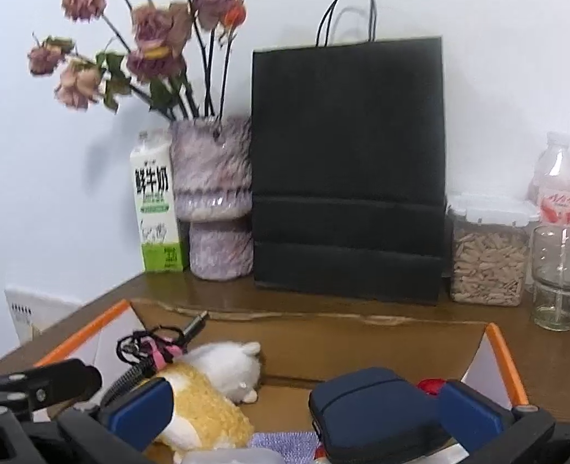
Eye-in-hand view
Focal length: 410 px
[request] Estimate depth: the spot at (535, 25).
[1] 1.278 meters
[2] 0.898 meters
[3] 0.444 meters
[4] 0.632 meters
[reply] [3] 0.444 meters
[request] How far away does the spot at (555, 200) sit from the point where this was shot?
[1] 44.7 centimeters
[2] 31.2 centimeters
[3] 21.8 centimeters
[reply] [1] 44.7 centimeters
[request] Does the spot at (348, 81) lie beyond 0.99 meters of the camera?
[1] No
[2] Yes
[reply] [1] No
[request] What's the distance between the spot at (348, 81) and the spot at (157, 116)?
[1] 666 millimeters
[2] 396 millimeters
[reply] [2] 396 millimeters
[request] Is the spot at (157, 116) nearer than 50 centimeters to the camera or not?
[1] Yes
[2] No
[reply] [2] No
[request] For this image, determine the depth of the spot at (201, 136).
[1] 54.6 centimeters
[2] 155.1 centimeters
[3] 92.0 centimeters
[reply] [1] 54.6 centimeters
